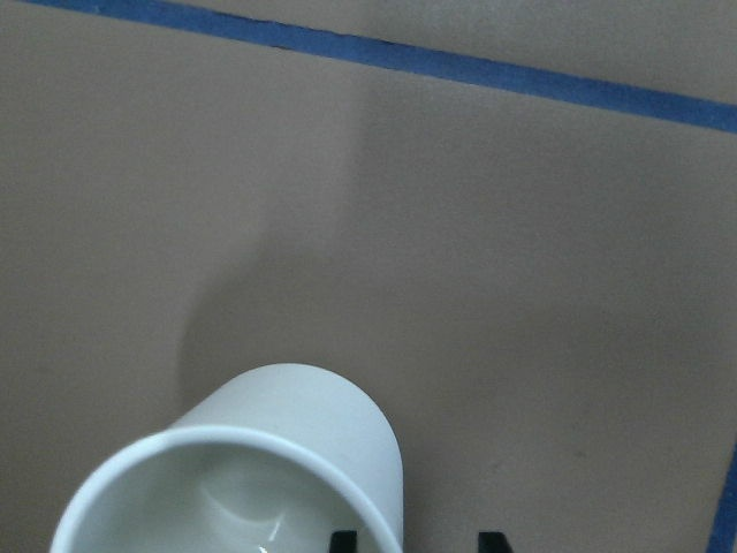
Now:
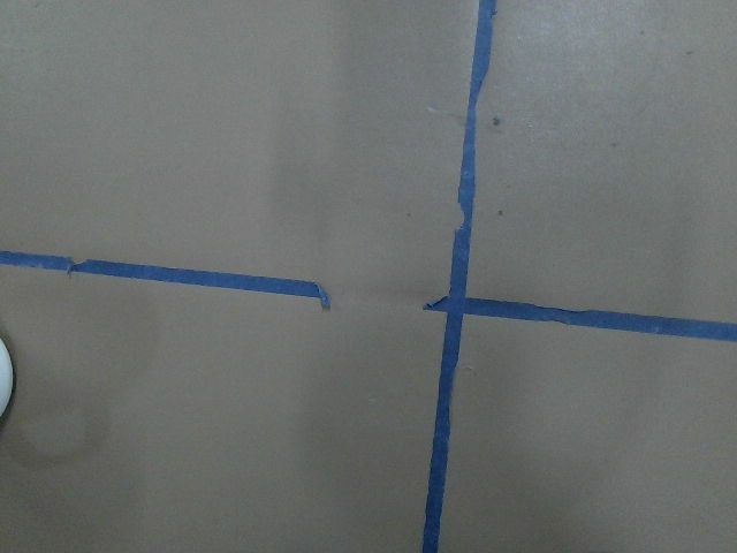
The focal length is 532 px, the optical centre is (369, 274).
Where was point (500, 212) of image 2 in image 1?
out of view
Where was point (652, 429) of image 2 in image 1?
[89, 150]
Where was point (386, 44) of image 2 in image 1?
out of view
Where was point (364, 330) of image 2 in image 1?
out of view
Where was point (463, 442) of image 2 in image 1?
out of view
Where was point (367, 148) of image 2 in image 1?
out of view
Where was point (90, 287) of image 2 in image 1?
out of view
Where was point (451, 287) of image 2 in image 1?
out of view
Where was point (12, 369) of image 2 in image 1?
out of view
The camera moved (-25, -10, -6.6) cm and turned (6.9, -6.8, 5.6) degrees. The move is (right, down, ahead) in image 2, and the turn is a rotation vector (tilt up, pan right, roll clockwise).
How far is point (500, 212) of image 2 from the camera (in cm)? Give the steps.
In image 1: out of view, so can't triangulate
Depth by eye ≈ 31.9 cm
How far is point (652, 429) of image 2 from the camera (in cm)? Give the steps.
In image 1: (89, 150)
Lens distortion: small
Corrected for the turn = (89, 150) rotated by (-6.9, 6.8, -5.6) degrees = (162, 244)
Parallax in x = 162 - 652 = -490 px
Pixels from centre = 162 - 369 = -207 px
Depth = (focal length × move right - pixels from centre × move ahead) / parallax = (532 × (-25) - (-207) × (-6.6)) / (-490) = (-13300 - 1366.2) / (-490) = -14666.2 / (-490) = 29.9 cm
